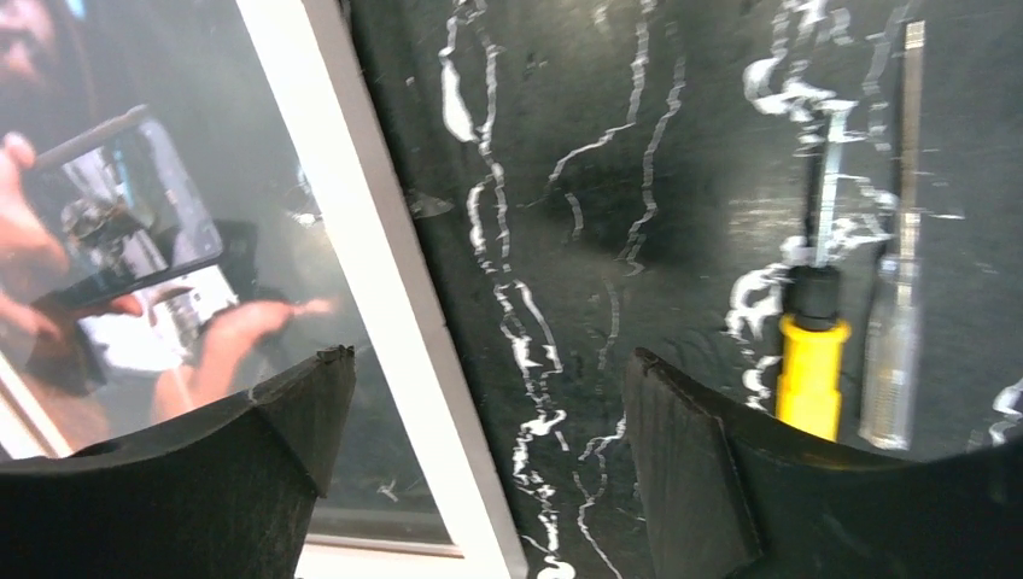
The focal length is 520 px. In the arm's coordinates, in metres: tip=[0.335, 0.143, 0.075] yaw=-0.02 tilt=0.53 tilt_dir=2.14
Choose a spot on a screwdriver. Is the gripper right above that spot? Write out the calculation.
Screwdriver: pixel (893, 331)
Where the gripper would land: (538, 274)
Offset right in the image ≈ 0.121 m
Offset up in the image ≈ -0.005 m
Image right, in the arm's axes = (cos(yaw), sin(yaw)) = (cos(-0.02), sin(-0.02)) = (1.000, -0.020)
Image up, in the arm's axes = (-sin(yaw), cos(yaw)) = (0.020, 1.000)
Move = offset right × image right + offset up × image up = 0.121 × (1.000, -0.020) + (-0.005) × (0.020, 1.000) = (0.121, -0.007) m
Goal = tip + move = (0.335, 0.143) + (0.121, -0.007) = (0.456, 0.136) m
Distance to move = √(0.121² + (-0.007)²) = 0.121 m
Lined up (within 0.02 m)? 0.121 ≥ 0.02, so no
